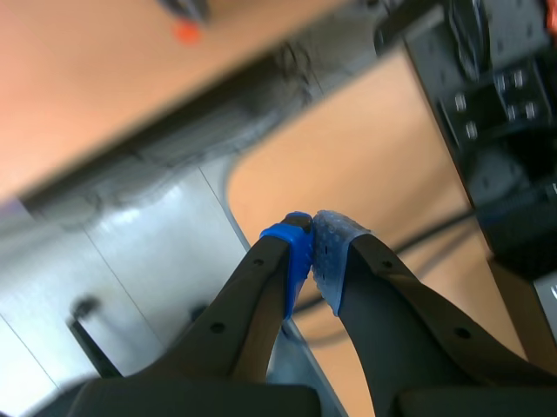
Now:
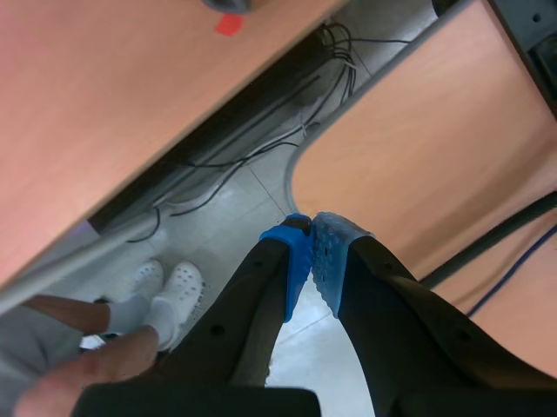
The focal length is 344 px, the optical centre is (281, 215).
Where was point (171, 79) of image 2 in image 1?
[126, 76]
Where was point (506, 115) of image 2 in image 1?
[416, 152]
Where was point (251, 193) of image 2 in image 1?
[198, 193]
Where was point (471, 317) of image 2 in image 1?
hidden
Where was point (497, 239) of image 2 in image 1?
[399, 255]
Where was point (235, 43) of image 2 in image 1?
[192, 53]
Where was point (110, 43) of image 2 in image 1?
[69, 32]
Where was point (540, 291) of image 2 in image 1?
hidden
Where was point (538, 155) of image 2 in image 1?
[438, 189]
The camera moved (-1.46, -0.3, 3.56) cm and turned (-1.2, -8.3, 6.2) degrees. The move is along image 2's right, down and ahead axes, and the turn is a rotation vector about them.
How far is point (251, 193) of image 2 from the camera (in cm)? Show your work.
In image 1: (198, 193)
Lens distortion: small
Corrected for the turn = (198, 193) rotated by (1.2, 8.3, -6.2) degrees = (247, 193)
Parallax in x = 247 − 251 = -4 px, too small to triangulate
Depth ≈ 107.4 cm
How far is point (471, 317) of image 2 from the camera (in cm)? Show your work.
In image 1: hidden, so can't triangulate
Depth ≈ 35.0 cm
